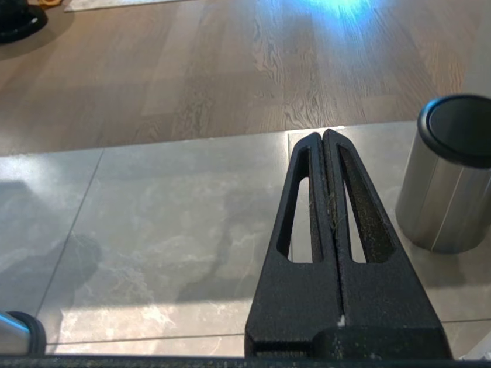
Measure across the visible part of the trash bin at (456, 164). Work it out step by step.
True size: about 35.8 cm
Endpoints: (417, 245), (489, 98)
Size in pixels = sqrt((489 - 417)^2 + (245 - 98)^2) = 164 px
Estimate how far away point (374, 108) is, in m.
1.189
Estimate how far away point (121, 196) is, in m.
1.044
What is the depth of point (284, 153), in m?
1.082
